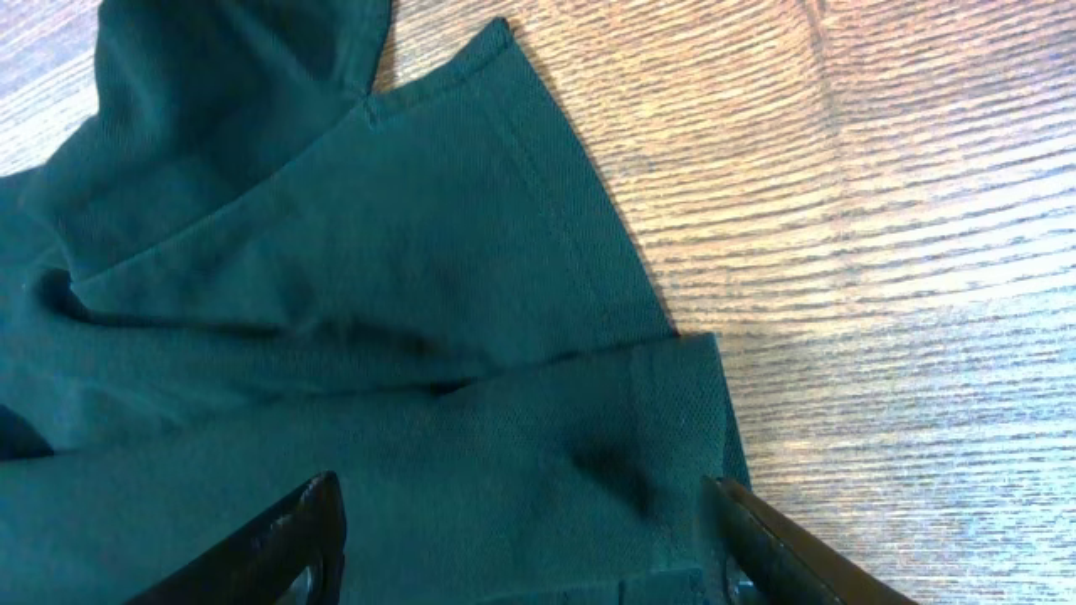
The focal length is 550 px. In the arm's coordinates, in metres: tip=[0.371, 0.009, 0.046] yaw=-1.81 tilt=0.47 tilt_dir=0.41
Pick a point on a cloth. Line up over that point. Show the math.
Cloth: pixel (327, 286)
Spot straight below the gripper: (592, 420)
Error right in the image ≈ -0.086 m
Error up in the image ≈ 0.035 m
Image right, in the arm's axes = (cos(yaw), sin(yaw)) = (cos(-1.81), sin(-1.81)) = (-0.237, -0.972)
Image up, in the arm's axes = (-sin(yaw), cos(yaw)) = (0.972, -0.237)
Move = error right * image right + error up * image up = -0.086 * (-0.237, -0.972) + 0.035 * (0.972, -0.237) = (0.054, 0.075) m
Target = tip + move = (0.371, 0.009) + (0.054, 0.075) = (0.425, 0.084) m
Distance to move = sqrt(0.054^2 + 0.075^2) = 0.092 m
Lined up before moving (within 0.02 m)? 0.092 >= 0.02, so no
